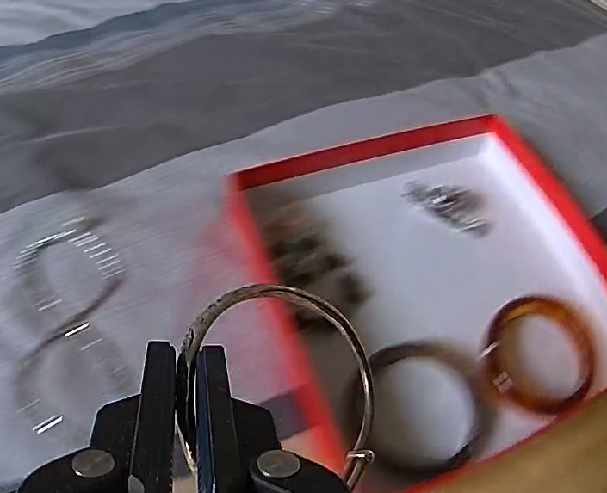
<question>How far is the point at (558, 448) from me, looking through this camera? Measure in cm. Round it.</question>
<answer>I'd estimate 25 cm.</answer>
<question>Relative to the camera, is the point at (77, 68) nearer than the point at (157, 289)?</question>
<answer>No.</answer>
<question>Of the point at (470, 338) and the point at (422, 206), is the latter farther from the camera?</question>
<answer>Yes.</answer>
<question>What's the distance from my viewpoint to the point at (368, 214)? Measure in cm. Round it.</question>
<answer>I'd say 35 cm.</answer>
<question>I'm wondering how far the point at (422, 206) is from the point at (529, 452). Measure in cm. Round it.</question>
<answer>~17 cm</answer>
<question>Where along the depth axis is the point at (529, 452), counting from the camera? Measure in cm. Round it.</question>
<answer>It's roughly 25 cm from the lens.</answer>
